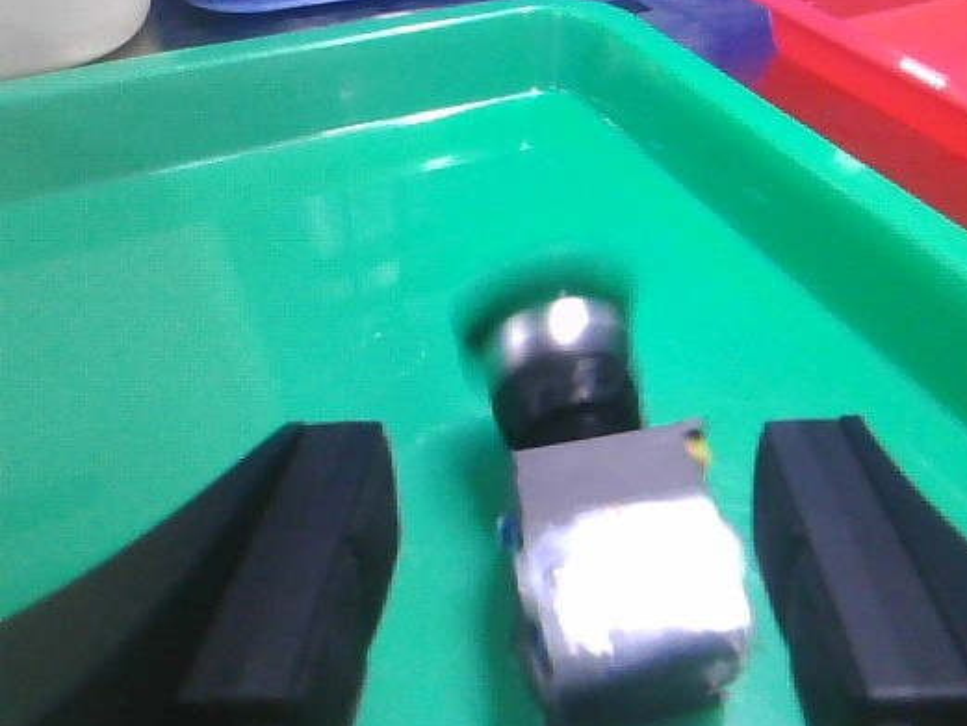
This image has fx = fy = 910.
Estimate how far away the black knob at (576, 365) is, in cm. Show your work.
Real size: about 3.0 cm
Edge pixels: (488, 380), (629, 357)
Apparent size = sqrt((629 - 488)^2 + (380 - 357)^2) = 143 px
Distance = focal length * real size / apparent size = 910 * 3.0 / 143 = 19.1 cm
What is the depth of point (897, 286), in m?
0.224
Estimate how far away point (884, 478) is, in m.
0.101
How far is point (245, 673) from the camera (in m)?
0.073
